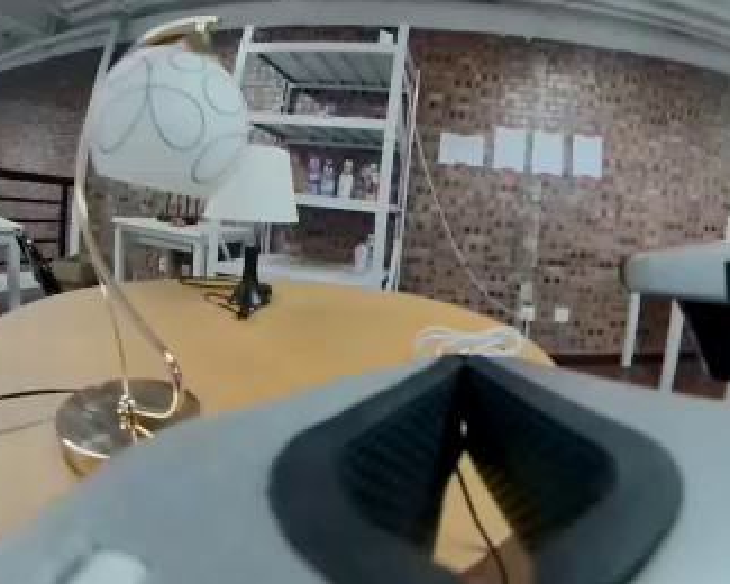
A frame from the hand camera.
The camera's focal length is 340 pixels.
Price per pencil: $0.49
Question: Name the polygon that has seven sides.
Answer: A heptagon.

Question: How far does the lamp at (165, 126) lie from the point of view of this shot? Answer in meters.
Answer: 0.19m.

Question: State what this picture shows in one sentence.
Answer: A robot gripper is held near a round wooden table with two lamps on it, in a room with a brick wall.

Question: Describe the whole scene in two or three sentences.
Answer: A round wooden table holds a lamp with a patterned globe shade and a curved metal stem, another with a plain white shade and a dark base, and a coiled white cord. Behind it, a white shelving unit holding some bottles stands against a brick wall with four sheets of paper on it. Part of a grey and black gripper fills the foreground.

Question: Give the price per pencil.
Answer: The price per pencil is $0.49.

